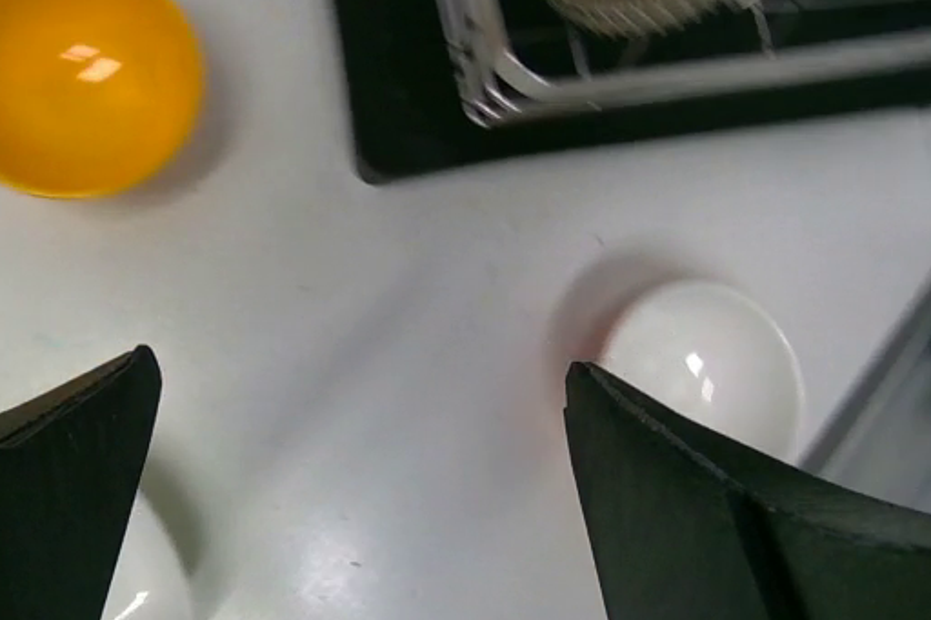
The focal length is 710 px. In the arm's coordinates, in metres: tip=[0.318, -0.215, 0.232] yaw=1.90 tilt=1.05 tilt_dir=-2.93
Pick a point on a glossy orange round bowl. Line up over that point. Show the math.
Glossy orange round bowl: at (70, 71)
Where the gripper would land: (290, 390)
Offset right in the picture ≈ -0.112 m
Offset up in the picture ≈ 0.147 m
Picture right, in the arm's axes = (cos(yaw), sin(yaw)) = (cos(1.90), sin(1.90)) = (-0.323, 0.946)
Picture up, in the arm's axes = (-sin(yaw), cos(yaw)) = (-0.946, -0.323)
Move = offset right × picture right + offset up × picture up = -0.112 × (-0.323, 0.946) + 0.147 × (-0.946, -0.323) = (-0.103, -0.153) m
New position = tip + move = (0.318, -0.215) + (-0.103, -0.153) = (0.215, -0.368) m
Length of the move = √((-0.103)² + (-0.153)²) = 0.184 m
Lined up already (within 0.02 m)? 0.184 ≥ 0.02, so no
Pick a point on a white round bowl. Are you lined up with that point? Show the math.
White round bowl: at (700, 368)
Where the gripper would land: (290, 390)
Offset right in the picture ≈ 0.234 m
Offset up in the picture ≈ 0.017 m
Picture right, in the arm's axes = (cos(yaw), sin(yaw)) = (cos(1.90), sin(1.90)) = (-0.323, 0.946)
Picture up, in the arm's axes = (-sin(yaw), cos(yaw)) = (-0.946, -0.323)
Move = offset right × picture right + offset up × picture up = 0.234 × (-0.323, 0.946) + 0.017 × (-0.946, -0.323) = (-0.092, 0.216) m
New position = tip + move = (0.318, -0.215) + (-0.092, 0.216) = (0.226, 0.001) m
Length of the move = √((-0.092)² + 0.216²) = 0.235 m
Lined up (within 0.02 m)? 0.235 ≥ 0.02, so no
